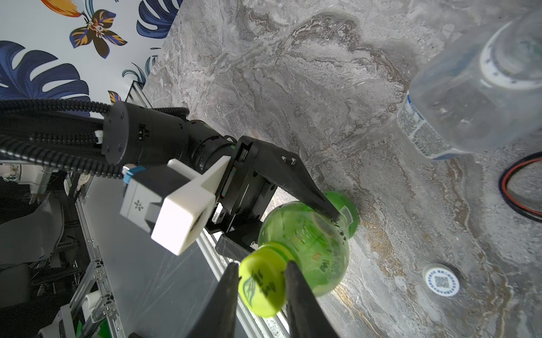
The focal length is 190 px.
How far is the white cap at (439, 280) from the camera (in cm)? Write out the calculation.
Actual size ≈ 3.0 cm
Opposite edges: (430, 289), (451, 271)
Apparent size = √((451 - 430)² + (289 - 271)²) = 28 px
Distance = focal length · actual size / apparent size = 190 · 3.0 / 28 = 20.4 cm
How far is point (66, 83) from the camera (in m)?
0.520
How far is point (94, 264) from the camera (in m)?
0.634
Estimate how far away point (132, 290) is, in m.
0.542
